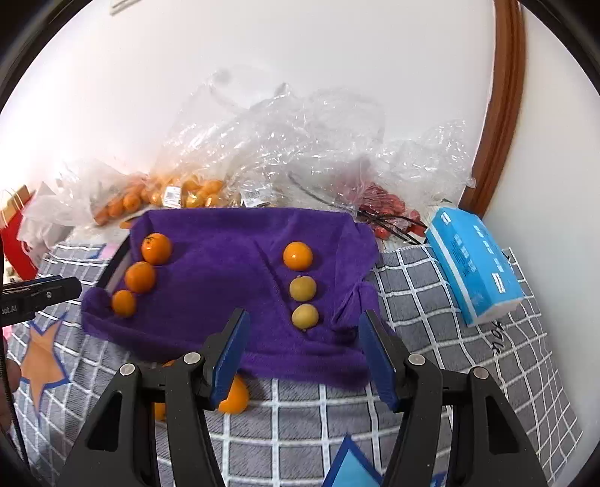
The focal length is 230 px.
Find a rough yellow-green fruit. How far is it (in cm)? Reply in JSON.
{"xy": [303, 288], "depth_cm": 23.5}
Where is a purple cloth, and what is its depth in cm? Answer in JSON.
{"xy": [225, 262], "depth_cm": 28.0}
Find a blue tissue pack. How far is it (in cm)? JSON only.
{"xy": [482, 280], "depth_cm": 19.7}
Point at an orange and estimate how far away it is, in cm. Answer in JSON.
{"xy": [140, 276], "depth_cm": 22.4}
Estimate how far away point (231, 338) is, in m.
0.085
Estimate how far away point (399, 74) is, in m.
0.300
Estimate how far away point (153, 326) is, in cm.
20.8
